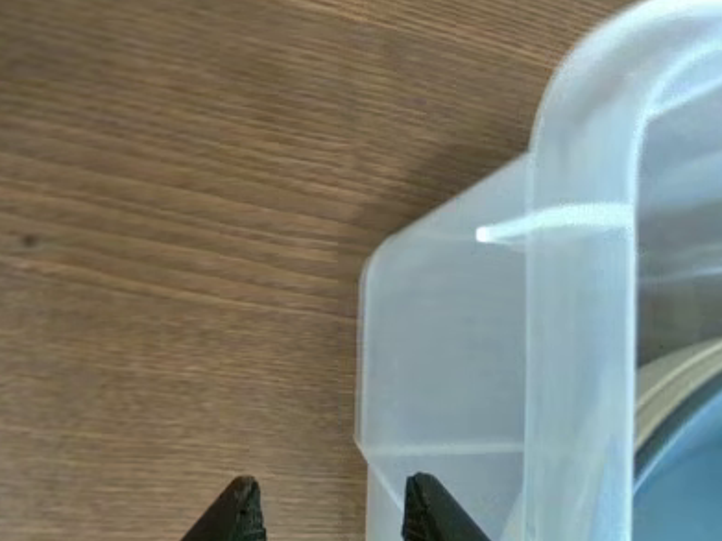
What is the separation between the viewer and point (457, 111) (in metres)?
0.222

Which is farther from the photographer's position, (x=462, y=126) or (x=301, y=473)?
(x=462, y=126)

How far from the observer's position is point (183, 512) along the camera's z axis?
0.610 ft

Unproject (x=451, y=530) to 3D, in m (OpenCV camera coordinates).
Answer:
(0.011, 0.032, 0.072)

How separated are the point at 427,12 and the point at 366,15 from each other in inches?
0.93

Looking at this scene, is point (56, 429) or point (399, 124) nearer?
point (56, 429)

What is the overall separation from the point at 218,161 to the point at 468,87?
9.6cm

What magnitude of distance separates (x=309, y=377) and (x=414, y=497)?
119 mm

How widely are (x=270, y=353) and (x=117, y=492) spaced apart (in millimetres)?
64

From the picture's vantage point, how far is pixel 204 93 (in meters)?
0.196

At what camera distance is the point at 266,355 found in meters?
0.197

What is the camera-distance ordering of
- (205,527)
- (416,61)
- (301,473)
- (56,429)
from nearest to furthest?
1. (205,527)
2. (56,429)
3. (301,473)
4. (416,61)

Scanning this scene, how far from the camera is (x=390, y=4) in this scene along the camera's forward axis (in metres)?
0.217

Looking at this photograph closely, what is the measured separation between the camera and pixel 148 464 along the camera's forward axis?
7.23 inches

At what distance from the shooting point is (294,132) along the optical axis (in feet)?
0.670

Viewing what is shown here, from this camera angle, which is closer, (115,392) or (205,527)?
(205,527)

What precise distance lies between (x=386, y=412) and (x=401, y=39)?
5.18 inches

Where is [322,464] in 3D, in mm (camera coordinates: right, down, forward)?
(-13, 66, 200)

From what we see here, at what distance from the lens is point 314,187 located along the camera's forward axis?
0.205m

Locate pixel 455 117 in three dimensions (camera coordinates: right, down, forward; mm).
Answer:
(34, -56, 222)

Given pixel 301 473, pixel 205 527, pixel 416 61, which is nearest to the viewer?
pixel 205 527

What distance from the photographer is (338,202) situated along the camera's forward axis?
0.207 metres

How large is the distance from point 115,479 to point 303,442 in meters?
0.060
